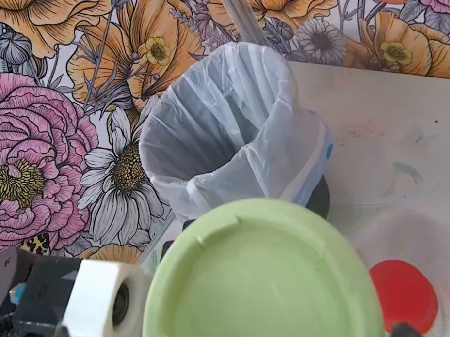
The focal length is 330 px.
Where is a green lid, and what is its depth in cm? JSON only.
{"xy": [265, 322], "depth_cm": 10.1}
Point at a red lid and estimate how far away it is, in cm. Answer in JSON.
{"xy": [407, 295], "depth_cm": 33.8}
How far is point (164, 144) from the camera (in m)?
0.510
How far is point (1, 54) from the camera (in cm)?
53.5
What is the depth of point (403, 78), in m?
0.640
